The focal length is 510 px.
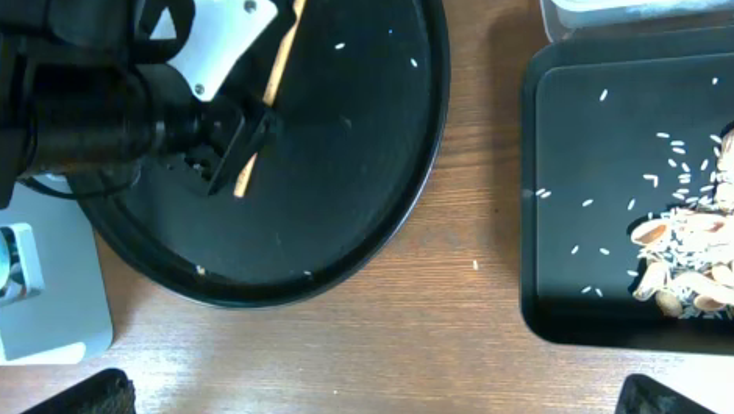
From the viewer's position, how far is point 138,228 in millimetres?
466

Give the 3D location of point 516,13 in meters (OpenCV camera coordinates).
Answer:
(0.102, -0.132, 0.346)

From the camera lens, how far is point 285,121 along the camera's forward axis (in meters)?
0.406

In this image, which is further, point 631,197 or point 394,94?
point 394,94

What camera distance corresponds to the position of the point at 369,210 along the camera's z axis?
1.283 ft

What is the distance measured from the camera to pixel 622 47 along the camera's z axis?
0.321 metres

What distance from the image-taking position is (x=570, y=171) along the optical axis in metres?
0.344

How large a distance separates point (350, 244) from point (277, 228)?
66mm

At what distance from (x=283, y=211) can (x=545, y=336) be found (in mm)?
220

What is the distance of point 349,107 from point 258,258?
0.148m

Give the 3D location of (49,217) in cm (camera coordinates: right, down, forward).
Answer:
(-28.0, 1.0, 44.7)

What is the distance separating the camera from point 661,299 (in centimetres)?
33.5

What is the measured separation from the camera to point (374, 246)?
0.379 m

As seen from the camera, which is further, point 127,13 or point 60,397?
point 127,13

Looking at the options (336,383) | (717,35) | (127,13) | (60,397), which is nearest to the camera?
(60,397)

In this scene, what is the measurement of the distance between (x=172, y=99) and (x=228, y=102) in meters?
0.036

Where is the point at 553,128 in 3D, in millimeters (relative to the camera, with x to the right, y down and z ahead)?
(127, -53, 344)

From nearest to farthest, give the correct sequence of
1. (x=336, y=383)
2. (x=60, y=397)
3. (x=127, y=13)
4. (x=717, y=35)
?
(x=60, y=397) < (x=127, y=13) < (x=717, y=35) < (x=336, y=383)

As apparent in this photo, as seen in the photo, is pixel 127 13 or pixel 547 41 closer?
pixel 127 13

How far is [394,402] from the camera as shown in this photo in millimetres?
406

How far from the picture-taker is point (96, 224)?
18.12 inches

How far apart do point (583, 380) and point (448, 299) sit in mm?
110

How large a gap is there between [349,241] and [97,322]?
0.267 m
